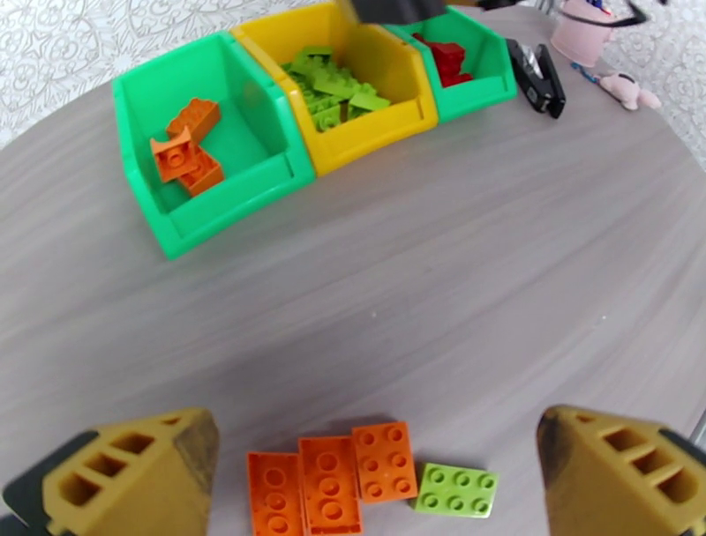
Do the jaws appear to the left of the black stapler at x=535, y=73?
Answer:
Yep
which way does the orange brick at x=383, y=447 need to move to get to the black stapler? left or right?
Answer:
right
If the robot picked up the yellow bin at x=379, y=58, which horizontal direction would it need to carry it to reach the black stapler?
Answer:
right
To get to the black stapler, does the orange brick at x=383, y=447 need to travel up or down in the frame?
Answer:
up
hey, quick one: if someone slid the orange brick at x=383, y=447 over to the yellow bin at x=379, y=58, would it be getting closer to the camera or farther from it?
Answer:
farther
